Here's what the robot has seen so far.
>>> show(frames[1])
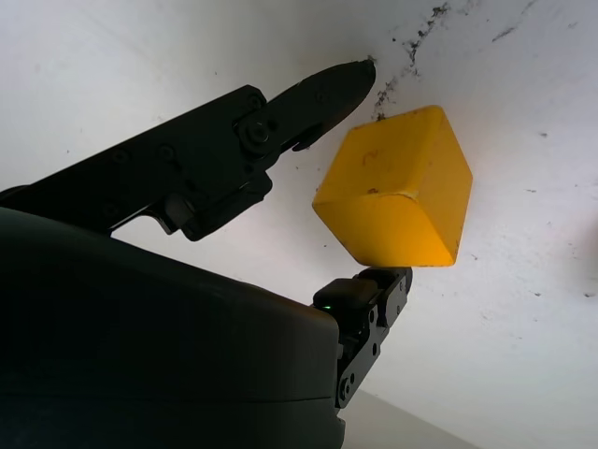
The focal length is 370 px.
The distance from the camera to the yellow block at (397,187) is 12.8 cm.
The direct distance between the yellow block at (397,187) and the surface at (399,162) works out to 1.4 cm.
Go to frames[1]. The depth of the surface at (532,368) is 32.3 cm.
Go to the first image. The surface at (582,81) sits 12.2 cm from the camera.
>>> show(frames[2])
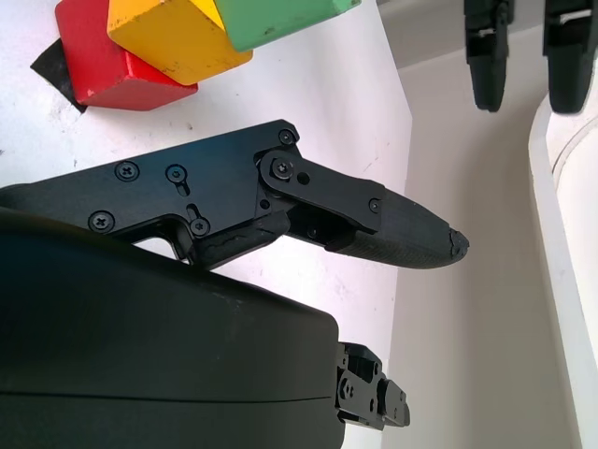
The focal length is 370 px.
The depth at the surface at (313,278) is 43.4 cm.
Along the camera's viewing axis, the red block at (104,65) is 17.8 cm out.
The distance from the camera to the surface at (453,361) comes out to 82.6 cm.
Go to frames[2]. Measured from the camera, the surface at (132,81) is 17.9 cm away.
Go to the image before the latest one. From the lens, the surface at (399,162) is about 13.8 cm away.
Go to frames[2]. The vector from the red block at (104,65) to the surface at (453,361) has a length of 86.9 cm.
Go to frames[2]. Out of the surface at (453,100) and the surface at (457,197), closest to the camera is the surface at (457,197).
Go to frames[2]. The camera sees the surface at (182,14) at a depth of 14.8 cm.
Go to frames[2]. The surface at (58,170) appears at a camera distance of 18.7 cm.
